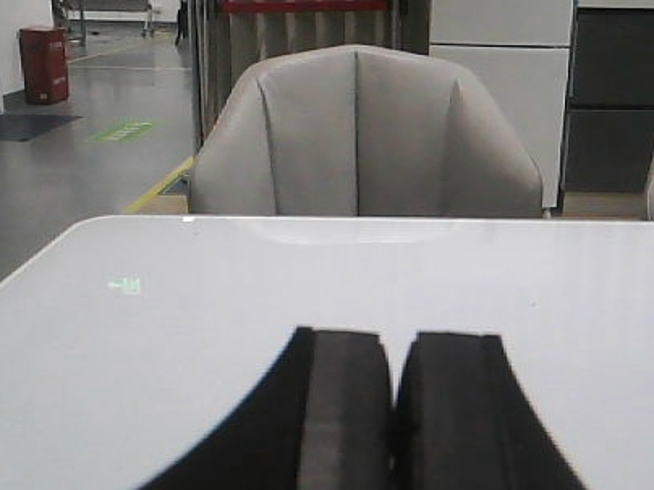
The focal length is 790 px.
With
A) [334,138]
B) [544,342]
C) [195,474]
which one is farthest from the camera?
[334,138]

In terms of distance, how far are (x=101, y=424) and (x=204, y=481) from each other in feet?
1.501

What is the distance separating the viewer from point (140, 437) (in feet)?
1.628

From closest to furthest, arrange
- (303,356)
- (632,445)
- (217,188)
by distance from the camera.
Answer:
(303,356), (632,445), (217,188)

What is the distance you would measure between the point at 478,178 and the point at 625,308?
47.0cm

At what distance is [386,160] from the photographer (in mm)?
1172

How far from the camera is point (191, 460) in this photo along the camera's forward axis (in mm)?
84

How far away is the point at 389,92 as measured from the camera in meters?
1.169

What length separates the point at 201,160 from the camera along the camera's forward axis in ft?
3.531

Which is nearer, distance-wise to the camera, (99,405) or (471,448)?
(471,448)

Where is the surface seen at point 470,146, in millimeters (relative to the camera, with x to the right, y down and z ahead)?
(204, -141, 1115)

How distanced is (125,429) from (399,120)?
756 millimetres

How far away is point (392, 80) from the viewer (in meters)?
1.169

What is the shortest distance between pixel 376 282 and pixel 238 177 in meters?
0.420

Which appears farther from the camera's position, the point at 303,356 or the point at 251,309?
the point at 251,309

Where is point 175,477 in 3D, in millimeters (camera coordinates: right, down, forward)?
(-15, 23, 81)

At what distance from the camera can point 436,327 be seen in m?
0.628

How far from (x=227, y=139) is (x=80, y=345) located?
52.4cm

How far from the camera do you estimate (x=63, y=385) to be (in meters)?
0.560

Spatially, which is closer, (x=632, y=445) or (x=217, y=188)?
(x=632, y=445)

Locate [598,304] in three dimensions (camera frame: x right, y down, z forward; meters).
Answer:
(0.233, 0.052, 0.670)

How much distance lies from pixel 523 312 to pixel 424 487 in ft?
1.954

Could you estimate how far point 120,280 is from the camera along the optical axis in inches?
29.24
